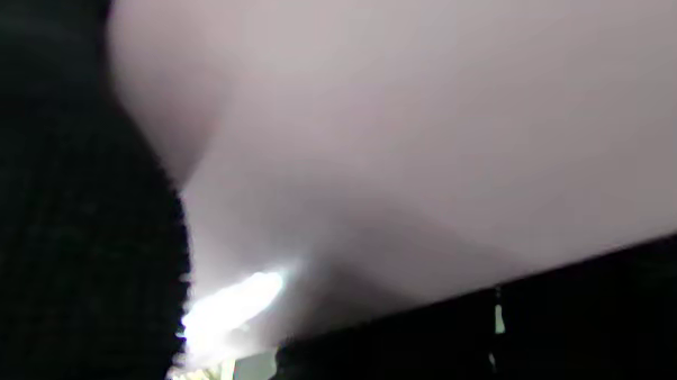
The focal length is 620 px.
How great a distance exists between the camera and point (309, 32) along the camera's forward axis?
66 mm

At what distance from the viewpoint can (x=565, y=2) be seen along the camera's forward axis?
0.054 metres

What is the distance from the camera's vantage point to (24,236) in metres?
0.059

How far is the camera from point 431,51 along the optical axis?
6.1cm

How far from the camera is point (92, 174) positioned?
6.4 cm

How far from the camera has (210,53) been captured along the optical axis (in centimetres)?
7.2

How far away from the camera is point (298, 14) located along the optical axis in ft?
0.214

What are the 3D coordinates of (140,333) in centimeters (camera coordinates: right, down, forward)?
(-1.8, 1.3, 6.1)

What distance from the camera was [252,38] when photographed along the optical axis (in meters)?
0.069

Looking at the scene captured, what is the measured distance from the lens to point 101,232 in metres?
0.063
